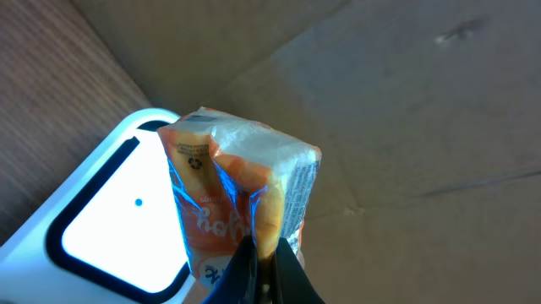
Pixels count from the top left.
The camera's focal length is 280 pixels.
what is distance of the surface at (73, 176) to the camera
(Unit: centimetres)
12.4cm

Please tell me the depth of the surface at (216, 204) as seen from the camera. (Unit: centimetres)
9.8cm

Let me know whether the surface at (423, 84) is farther from the camera than 10cm. Write 1 for yes and 0 for no.
1

How far into the scene is the surface at (434, 277), counting from the camera (centimetres)?
22.9cm

Depth of the surface at (286, 168) from the viewer (centimetres)?
8.5cm

Of the surface at (40, 219) and the surface at (436, 53), which one is farther from the camera?
the surface at (436, 53)

Estimate the true distance between the surface at (40, 219) and the surface at (436, 53). (Unit: centimetres)
20.8cm

